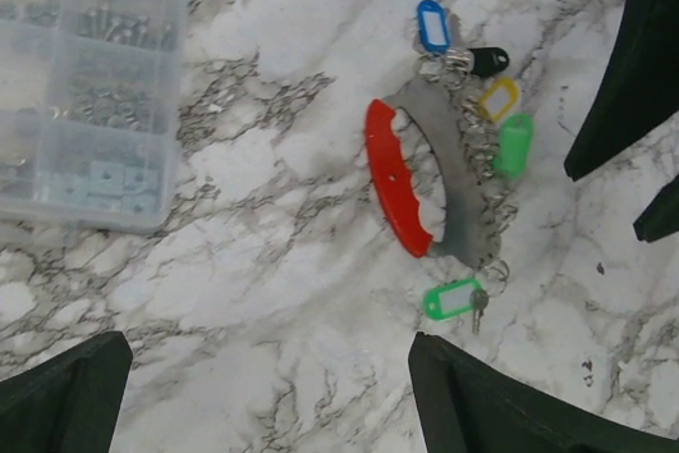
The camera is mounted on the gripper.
To get the yellow-tagged key located at (500, 97) over to the curved red fob, would it have to go right or left in the image?
Answer: Left
If the green-tagged key located at (518, 129) marks the destination, how far should the yellow-tagged key located at (500, 97) travel left/right, up/down and forward/back as the camera sees it?
Answer: Right by 3 millimeters, down by 33 millimeters and back by 24 millimeters
Does the green-tagged key located at (518, 129) exceed the width that fits between gripper fingers opened to 60 millimeters? Reply YES or NO.
Answer: NO
If someone slid the curved red fob over to the yellow-tagged key located at (500, 97), would it travel up or down in the frame?
Answer: Up
Toward the blue-tagged key located at (432, 18), does the curved red fob need to move up or down in the image?
Answer: Up
